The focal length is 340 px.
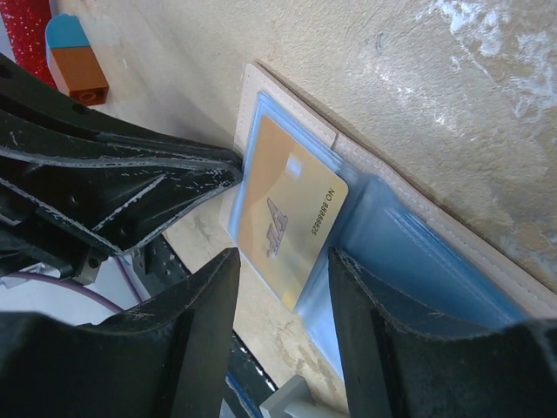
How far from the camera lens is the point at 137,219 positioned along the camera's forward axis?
185mm

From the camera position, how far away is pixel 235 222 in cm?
19.5

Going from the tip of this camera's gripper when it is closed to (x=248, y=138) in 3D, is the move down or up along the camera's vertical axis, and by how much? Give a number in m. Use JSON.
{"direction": "up", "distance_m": 0.054}

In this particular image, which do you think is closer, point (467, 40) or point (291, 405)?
point (467, 40)

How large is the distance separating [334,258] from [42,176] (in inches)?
5.38

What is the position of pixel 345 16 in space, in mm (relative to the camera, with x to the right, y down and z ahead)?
(20, -64, 110)

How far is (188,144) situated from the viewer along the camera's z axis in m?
0.168

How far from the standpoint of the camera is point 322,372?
0.199 meters

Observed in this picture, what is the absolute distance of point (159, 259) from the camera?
0.348 meters

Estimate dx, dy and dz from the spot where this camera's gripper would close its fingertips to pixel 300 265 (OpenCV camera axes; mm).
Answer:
(8, 6, 9)

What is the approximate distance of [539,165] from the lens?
0.086m

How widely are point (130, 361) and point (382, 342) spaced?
45 mm

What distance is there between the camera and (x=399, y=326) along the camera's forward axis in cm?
6.4

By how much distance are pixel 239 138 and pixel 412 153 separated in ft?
0.302

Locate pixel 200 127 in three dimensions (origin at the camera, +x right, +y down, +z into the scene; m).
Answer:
(-0.050, -0.051, 0.202)

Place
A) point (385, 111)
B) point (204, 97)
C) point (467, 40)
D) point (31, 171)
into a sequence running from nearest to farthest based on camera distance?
point (467, 40), point (385, 111), point (31, 171), point (204, 97)

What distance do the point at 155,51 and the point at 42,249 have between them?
0.434ft

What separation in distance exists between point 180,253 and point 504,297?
0.261 metres

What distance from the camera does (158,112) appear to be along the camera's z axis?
23.8 centimetres

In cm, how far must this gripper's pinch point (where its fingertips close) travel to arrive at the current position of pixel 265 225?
2.6

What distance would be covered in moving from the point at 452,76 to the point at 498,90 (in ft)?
0.040

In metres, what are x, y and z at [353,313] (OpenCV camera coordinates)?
(0.019, 0.027, 0.094)

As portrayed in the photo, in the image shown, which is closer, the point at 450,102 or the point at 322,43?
the point at 450,102

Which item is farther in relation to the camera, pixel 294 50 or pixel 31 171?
pixel 31 171

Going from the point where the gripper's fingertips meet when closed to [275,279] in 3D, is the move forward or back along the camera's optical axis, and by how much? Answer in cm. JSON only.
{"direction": "forward", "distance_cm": 2.9}

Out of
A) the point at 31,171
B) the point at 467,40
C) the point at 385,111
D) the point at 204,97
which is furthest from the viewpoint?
the point at 204,97

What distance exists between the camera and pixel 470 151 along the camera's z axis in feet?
0.317
